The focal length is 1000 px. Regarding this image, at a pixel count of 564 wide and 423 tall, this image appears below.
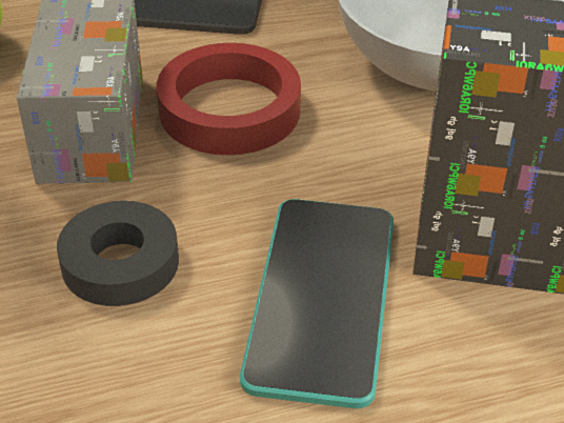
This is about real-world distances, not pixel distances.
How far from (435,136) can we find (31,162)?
27.4 cm

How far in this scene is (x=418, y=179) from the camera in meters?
0.676

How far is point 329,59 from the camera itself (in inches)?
30.63

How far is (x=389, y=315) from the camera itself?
0.587 metres

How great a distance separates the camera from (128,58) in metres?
0.670

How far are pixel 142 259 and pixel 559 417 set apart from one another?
254 millimetres

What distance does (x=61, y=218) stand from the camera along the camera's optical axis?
2.120ft

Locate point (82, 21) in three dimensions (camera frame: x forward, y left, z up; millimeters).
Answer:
(682, 135, 129)

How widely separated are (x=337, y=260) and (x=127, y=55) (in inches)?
7.80

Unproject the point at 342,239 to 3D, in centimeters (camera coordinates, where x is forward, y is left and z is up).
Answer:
(62.2, -3.8, -1.7)

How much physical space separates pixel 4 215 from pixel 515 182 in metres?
0.323

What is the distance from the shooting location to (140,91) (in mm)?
737

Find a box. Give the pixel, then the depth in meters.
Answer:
(82, 91), 0.625 meters

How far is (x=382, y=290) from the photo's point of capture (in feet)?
1.936

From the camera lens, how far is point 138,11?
811 millimetres
